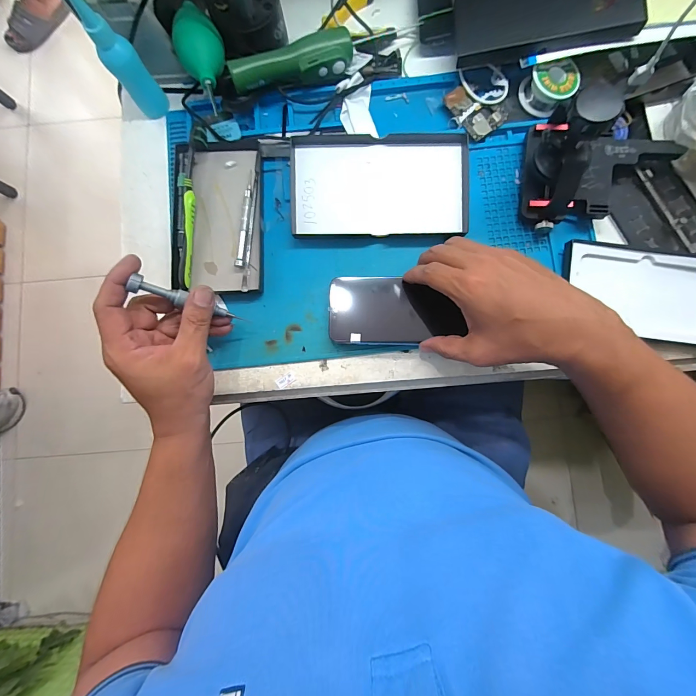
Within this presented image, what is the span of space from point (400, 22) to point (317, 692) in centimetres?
63.1

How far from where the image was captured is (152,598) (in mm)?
312

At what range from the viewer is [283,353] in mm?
366

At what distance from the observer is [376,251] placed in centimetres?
36.8

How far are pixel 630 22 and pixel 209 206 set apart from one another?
0.47m

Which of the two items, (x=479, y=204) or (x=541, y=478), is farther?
(x=541, y=478)

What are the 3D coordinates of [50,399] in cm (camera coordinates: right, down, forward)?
(-108.2, 18.2, 123.5)

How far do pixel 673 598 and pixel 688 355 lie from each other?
281 mm

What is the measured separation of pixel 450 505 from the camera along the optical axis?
0.834 feet

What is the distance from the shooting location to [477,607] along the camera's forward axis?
0.18m

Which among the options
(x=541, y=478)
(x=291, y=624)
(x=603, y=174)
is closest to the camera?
(x=291, y=624)

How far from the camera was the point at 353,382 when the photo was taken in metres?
0.36

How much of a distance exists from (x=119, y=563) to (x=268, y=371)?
0.22 meters

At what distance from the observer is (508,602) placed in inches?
7.21

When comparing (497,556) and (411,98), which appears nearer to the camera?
(497,556)

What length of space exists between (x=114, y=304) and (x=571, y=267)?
1.470 feet

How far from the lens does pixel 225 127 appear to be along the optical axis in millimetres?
375

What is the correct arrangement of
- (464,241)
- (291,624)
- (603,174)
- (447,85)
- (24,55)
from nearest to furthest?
(291,624), (464,241), (603,174), (447,85), (24,55)

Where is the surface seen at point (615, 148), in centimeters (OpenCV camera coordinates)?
(29.0, -21.7, 33.6)

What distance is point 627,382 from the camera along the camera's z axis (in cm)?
23.8

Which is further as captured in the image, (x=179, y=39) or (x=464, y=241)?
(x=179, y=39)

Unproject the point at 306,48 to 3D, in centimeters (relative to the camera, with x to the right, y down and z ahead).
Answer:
(-4.5, -32.5, 34.3)

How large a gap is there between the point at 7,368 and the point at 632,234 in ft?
5.59
